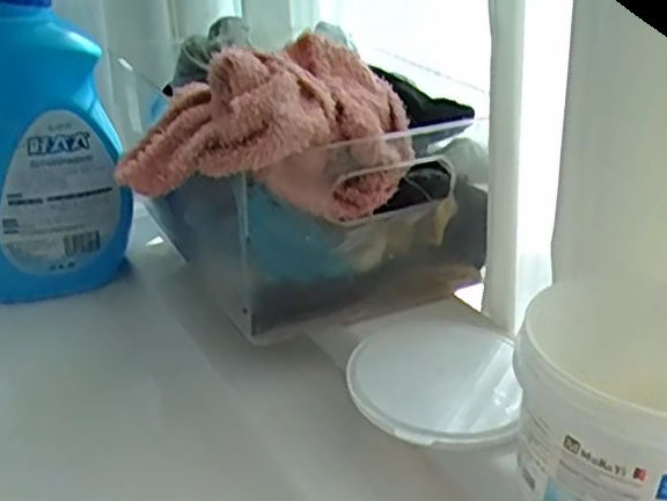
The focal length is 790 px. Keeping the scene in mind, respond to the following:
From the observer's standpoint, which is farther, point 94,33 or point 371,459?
point 94,33

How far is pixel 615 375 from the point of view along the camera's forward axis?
1.517ft

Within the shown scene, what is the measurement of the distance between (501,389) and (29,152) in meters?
0.407

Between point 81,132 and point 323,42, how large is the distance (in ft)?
0.808

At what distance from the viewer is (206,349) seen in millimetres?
669

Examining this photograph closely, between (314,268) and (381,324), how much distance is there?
6.6 cm

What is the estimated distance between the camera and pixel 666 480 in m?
0.357

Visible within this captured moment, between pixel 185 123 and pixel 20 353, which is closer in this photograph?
pixel 185 123

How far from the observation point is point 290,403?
560 millimetres

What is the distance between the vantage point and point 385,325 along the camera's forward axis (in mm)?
553

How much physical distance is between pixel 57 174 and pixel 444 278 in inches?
13.25

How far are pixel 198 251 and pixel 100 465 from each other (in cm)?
18.8

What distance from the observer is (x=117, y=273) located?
2.420ft

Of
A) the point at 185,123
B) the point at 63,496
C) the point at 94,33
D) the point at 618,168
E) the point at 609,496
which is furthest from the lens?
the point at 94,33

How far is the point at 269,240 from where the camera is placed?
49.9 centimetres

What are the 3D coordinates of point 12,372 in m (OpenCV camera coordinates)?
(-0.241, 0.091, 0.584)

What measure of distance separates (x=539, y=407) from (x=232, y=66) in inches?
9.99

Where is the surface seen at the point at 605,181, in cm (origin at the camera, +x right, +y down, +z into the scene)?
(14.6, -3.7, 43.1)

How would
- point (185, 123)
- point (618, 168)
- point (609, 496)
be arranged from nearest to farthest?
point (609, 496)
point (618, 168)
point (185, 123)

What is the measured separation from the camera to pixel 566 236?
0.460 meters

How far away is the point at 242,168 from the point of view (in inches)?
17.99

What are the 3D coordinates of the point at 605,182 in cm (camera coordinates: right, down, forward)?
(14.6, -3.7, 43.2)
